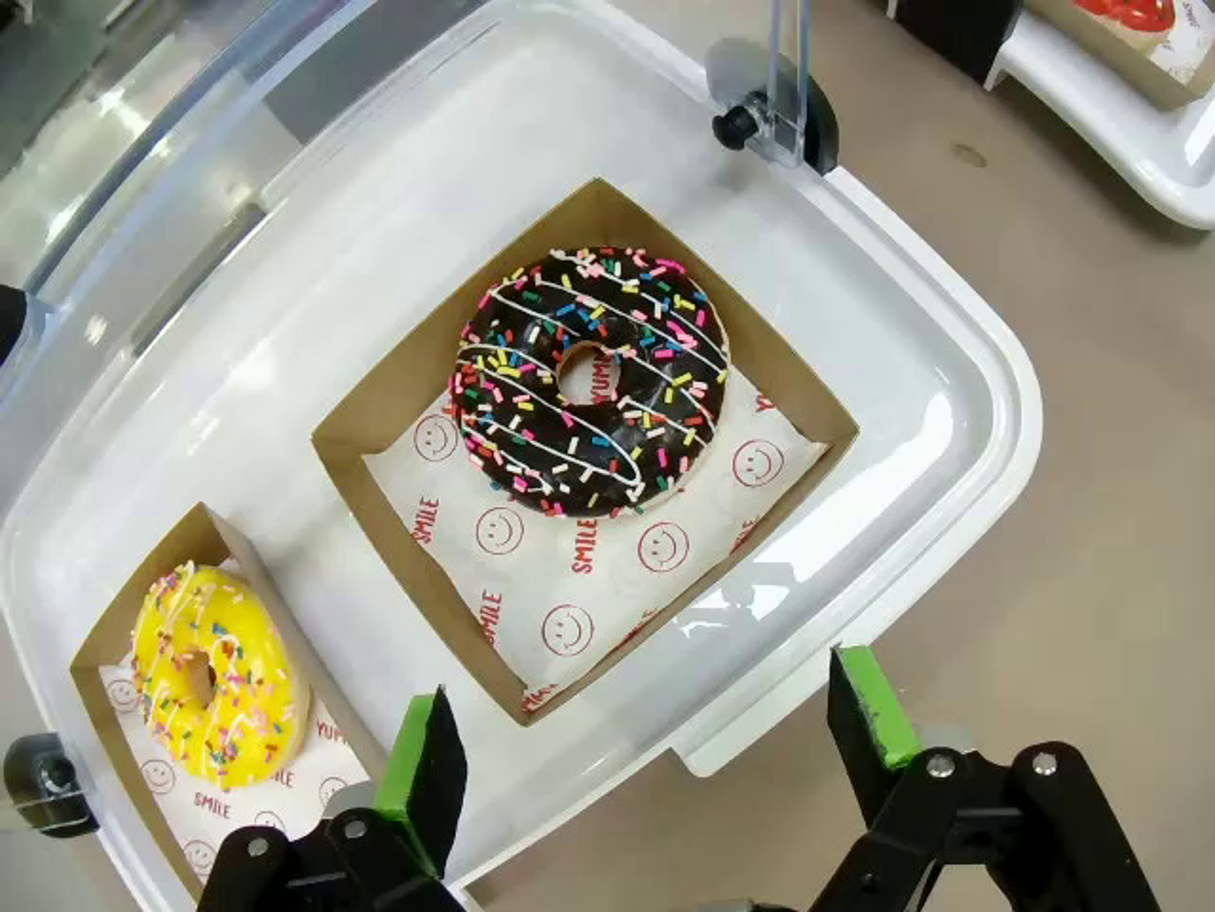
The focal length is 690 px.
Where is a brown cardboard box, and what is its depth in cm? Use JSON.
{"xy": [597, 217], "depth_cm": 24.3}
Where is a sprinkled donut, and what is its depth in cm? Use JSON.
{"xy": [600, 456], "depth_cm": 20.7}
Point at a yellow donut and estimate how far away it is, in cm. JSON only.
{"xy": [204, 618], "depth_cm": 23.2}
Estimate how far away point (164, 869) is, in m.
0.25
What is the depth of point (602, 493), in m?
0.21
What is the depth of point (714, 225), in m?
0.25
